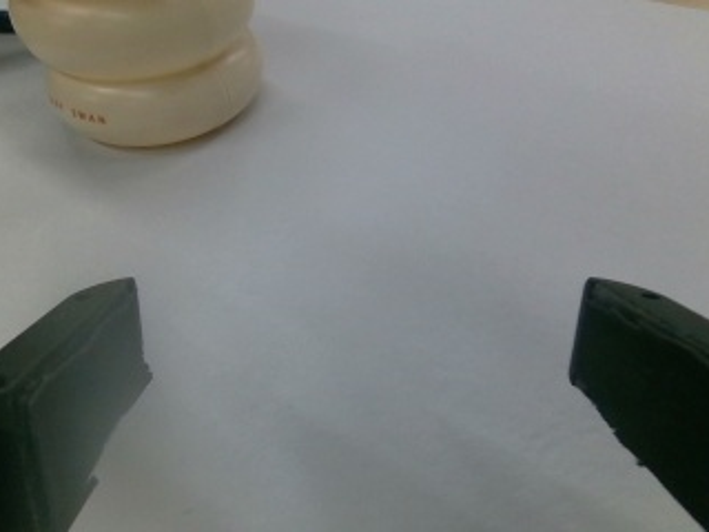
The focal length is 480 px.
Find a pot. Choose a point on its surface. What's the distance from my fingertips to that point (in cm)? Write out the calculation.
Where the fingertips would meet: pixel (351, 293), depth ≈ 11.2 cm
Pot: pixel (145, 67), depth ≈ 18.8 cm
Ahead = object depth - fingertip depth = 18.8 - 11.2 = 7.6 cm
Right of the fingertips ≈ -7.5 cm
Down from the fingertips ≈ -8.4 cm
Straight-line distance = sqrt(ahead^2 + right^2 + down^2) = sqrt(7.6^2 + (-7.5)^2 + (-8.4)^2) = 13.6 cm
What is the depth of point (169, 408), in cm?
13.5
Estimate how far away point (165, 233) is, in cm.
18.3
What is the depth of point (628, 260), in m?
0.164
